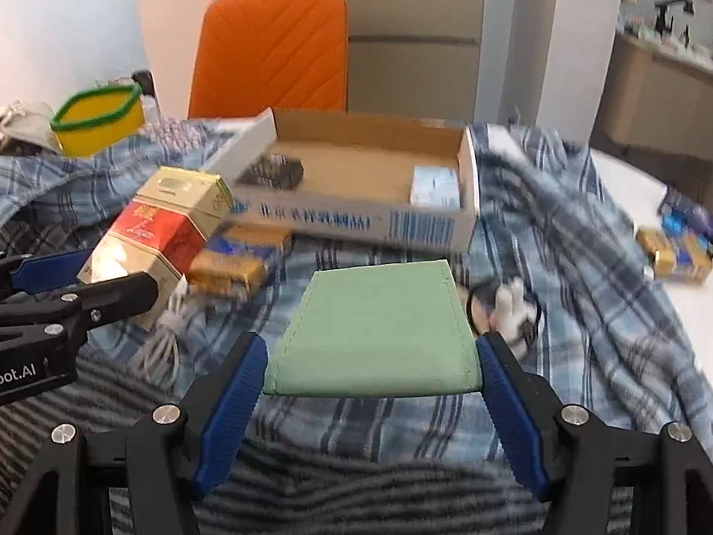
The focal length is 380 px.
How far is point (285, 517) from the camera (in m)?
0.15
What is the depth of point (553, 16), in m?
0.97
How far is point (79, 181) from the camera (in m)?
0.29
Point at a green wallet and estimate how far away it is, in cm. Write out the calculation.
Pixel: (386, 330)
Endpoints: (280, 339), (468, 325)
Apparent size = sqrt((468 - 280)^2 + (339 - 325)^2) = 189 px
Actual size: about 6.5 cm
Depth = focal length * actual size / apparent size = 380 * 6.5 / 189 = 13.1 cm
